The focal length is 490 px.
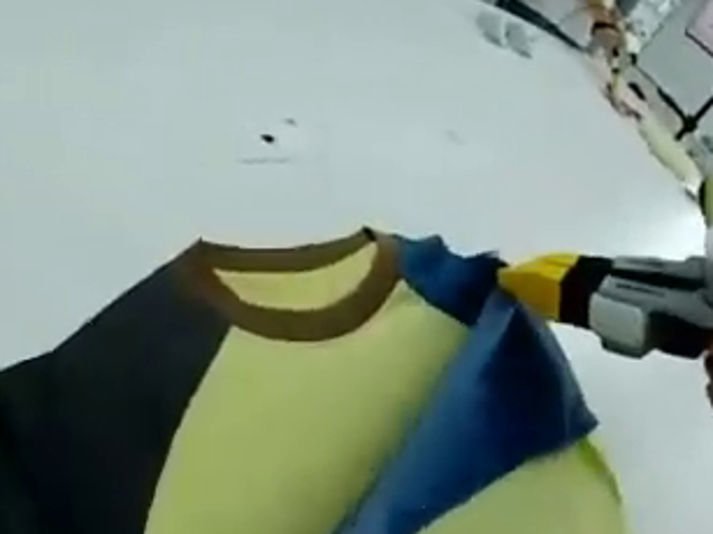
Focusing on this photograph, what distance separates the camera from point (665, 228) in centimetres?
76.5

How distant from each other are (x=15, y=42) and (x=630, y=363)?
0.629 m

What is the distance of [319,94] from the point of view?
42.9 cm

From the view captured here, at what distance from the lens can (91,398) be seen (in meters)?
0.185

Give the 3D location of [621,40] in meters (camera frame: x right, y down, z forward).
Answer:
(0.807, -0.713, 1.221)

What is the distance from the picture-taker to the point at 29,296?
20.4cm

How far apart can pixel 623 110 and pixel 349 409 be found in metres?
1.321

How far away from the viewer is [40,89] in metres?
0.290

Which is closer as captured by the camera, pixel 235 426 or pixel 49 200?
pixel 235 426

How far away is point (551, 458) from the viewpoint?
301mm

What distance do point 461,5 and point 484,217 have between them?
2.515ft

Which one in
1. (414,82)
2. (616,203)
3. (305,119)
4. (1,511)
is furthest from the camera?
(616,203)

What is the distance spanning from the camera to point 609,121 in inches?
39.43

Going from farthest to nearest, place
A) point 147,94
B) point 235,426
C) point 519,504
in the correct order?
point 147,94, point 519,504, point 235,426

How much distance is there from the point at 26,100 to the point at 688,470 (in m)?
0.673

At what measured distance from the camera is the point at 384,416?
0.256 m

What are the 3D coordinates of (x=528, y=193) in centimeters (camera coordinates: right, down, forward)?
(18.6, -8.4, 51.0)

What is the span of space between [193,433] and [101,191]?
0.156 metres

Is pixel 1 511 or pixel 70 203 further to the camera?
pixel 70 203

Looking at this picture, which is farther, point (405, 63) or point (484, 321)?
point (405, 63)

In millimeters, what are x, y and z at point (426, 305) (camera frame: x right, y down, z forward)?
(46, 24, 321)

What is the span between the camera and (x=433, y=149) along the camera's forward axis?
0.461m

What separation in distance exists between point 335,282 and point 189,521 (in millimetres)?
160
